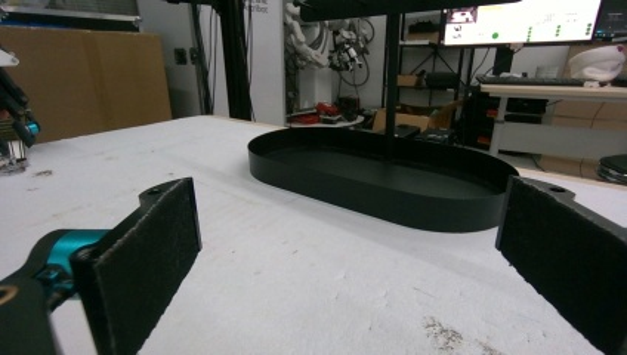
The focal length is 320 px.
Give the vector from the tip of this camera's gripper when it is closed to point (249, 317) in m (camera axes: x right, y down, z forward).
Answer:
(-0.044, 0.070, 0.062)

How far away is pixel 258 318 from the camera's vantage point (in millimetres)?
173

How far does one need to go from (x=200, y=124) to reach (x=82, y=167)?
0.858ft

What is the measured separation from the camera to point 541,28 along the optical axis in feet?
4.513

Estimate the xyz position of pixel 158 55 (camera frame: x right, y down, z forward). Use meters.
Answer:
(-0.937, -0.737, 1.939)

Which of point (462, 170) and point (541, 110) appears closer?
point (462, 170)

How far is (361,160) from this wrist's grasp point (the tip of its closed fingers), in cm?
31.0

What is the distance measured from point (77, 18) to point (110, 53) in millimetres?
313

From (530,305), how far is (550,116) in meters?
2.042

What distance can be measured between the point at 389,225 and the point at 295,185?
0.344 ft

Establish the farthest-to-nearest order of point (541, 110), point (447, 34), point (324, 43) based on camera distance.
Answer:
point (324, 43) → point (541, 110) → point (447, 34)

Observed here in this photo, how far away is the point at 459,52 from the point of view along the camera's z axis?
2.854 meters

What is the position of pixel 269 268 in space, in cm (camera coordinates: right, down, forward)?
(-2.9, 6.1, 21.3)

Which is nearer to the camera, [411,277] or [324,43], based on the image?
[411,277]

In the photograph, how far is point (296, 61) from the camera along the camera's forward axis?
122.89 inches

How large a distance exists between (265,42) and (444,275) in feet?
8.656

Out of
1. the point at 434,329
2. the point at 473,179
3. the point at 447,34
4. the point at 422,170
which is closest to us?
the point at 434,329

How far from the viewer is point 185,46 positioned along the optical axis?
7.154 ft

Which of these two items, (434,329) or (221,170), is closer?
(434,329)

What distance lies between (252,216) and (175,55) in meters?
2.359

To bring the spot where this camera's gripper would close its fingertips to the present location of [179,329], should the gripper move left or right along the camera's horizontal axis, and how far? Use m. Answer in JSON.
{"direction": "left", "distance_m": 0.079}

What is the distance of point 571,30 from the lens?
1.332m

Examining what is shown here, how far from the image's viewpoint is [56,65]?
5.207 ft

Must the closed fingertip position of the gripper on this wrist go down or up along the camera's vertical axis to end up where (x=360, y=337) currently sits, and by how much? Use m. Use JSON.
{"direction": "down", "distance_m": 0.074}

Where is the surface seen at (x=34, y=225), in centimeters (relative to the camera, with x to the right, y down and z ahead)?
(-23.5, 4.1, 26.9)

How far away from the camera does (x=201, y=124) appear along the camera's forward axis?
642 millimetres

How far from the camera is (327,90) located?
11.303 ft
